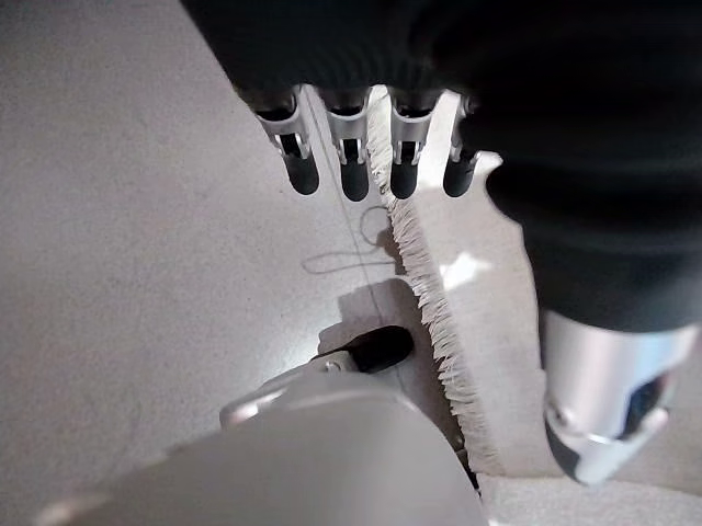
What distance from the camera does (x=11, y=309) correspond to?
0.649 metres

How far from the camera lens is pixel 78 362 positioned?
63.1 centimetres

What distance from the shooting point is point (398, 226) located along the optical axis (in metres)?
0.442

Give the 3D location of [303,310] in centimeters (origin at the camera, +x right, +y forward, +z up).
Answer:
(-10.3, 63.0, -5.2)

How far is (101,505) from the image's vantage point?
10.7 centimetres

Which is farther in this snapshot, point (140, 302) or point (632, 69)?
point (140, 302)

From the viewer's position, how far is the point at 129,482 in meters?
0.133

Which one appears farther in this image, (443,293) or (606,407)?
(443,293)

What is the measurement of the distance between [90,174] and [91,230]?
11.5 centimetres

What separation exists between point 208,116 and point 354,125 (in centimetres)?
67.2

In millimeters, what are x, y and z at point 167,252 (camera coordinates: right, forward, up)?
(-363, 650, 56)

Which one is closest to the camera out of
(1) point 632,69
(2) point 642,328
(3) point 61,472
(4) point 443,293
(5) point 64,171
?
(1) point 632,69

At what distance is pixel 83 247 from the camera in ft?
2.166

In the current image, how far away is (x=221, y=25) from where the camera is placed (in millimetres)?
65

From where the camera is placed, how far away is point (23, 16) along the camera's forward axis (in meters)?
0.736

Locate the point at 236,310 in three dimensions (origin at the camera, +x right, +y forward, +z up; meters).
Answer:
(-0.226, 0.631, -0.052)

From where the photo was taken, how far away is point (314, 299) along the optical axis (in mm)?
633

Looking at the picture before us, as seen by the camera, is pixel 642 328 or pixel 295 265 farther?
pixel 295 265

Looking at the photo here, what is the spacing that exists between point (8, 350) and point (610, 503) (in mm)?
956

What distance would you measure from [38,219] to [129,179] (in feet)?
0.646

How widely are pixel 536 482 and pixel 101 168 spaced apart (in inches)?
34.71

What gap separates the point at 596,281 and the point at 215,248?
2.182 feet

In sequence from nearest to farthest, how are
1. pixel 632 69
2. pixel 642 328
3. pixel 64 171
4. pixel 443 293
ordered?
pixel 632 69 → pixel 642 328 → pixel 443 293 → pixel 64 171
